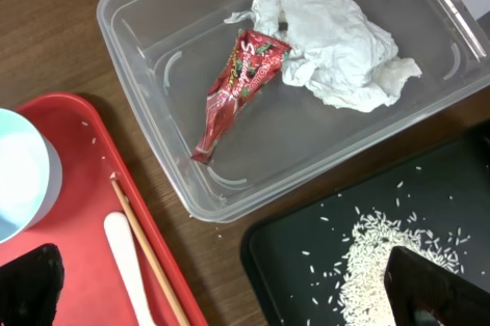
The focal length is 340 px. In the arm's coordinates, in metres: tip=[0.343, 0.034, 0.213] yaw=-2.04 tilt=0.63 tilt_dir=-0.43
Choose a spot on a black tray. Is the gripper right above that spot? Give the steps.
Black tray: pixel (489, 171)
Where the gripper would land: (231, 224)
Offset right in the picture ≈ 0.241 m
Offset up in the picture ≈ 0.048 m
Picture right, in the arm's axes = (cos(yaw), sin(yaw)) = (cos(-2.04), sin(-2.04)) = (-0.452, -0.892)
Picture up, in the arm's axes = (-sin(yaw), cos(yaw)) = (0.892, -0.452)
Move = offset right · picture right + offset up · picture up = 0.241 · (-0.452, -0.892) + 0.048 · (0.892, -0.452) = (-0.066, -0.237) m
New position = tip + move = (0.343, 0.034) + (-0.066, -0.237) = (0.277, -0.203) m
Distance to move = √((-0.066)² + (-0.237)²) = 0.246 m
Lined up (within 0.02 m)? 0.246 ≥ 0.02, so no
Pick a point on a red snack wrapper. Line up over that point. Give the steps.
Red snack wrapper: pixel (260, 51)
Where the gripper would land: (231, 224)
Offset right in the picture ≈ 0.027 m
Offset up in the picture ≈ 0.158 m
Picture right, in the arm's axes = (cos(yaw), sin(yaw)) = (cos(-2.04), sin(-2.04)) = (-0.452, -0.892)
Picture up, in the arm's axes = (-sin(yaw), cos(yaw)) = (0.892, -0.452)
Move = offset right · picture right + offset up · picture up = 0.027 · (-0.452, -0.892) + 0.158 · (0.892, -0.452) = (0.129, -0.096) m
New position = tip + move = (0.343, 0.034) + (0.129, -0.096) = (0.472, -0.062) m
Distance to move = √(0.129² + (-0.096)²) = 0.161 m
Lined up before moving (within 0.02 m)? 0.161 ≥ 0.02, so no
